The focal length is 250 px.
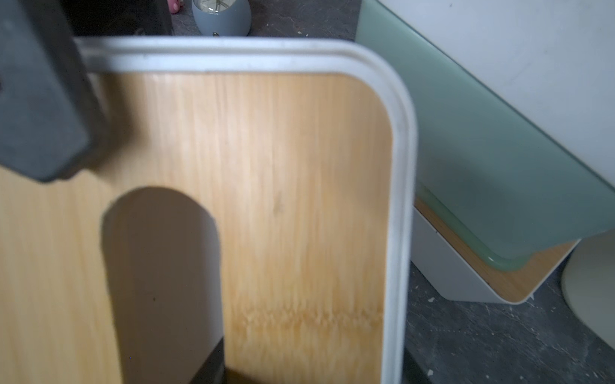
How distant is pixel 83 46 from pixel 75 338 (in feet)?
0.23

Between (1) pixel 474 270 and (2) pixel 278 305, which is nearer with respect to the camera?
(2) pixel 278 305

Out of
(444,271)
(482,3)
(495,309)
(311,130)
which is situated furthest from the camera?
(495,309)

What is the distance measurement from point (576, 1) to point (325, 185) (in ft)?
0.32

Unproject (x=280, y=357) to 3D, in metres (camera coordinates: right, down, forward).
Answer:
(-0.007, 0.039, 0.063)

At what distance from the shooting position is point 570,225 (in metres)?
0.12

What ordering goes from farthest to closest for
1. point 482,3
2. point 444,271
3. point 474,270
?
1. point 444,271
2. point 474,270
3. point 482,3

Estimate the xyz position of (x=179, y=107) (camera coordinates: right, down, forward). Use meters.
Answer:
(-0.029, -0.018, 0.058)

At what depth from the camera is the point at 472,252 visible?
0.18 meters

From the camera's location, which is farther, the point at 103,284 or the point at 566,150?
the point at 566,150

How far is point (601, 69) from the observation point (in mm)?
80

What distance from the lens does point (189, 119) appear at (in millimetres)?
58

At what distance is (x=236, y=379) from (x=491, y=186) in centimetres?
15.2

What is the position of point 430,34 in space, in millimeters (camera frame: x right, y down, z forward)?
(61, -72, 122)

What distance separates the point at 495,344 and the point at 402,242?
0.28 metres

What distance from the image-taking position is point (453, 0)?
0.11 m

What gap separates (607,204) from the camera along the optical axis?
10.0 cm

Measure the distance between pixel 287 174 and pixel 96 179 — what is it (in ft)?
0.15

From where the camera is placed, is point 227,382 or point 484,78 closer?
point 227,382

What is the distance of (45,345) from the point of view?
0.232ft

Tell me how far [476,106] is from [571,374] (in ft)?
0.93

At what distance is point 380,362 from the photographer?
2.47 inches

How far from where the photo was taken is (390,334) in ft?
0.20
